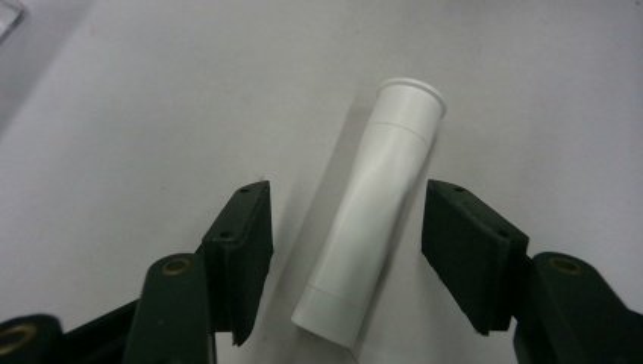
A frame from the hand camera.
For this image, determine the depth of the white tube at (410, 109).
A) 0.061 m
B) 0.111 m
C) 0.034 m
B)
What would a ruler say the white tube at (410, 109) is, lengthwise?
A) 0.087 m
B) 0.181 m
A)
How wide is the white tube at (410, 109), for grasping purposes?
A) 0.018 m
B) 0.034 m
A)
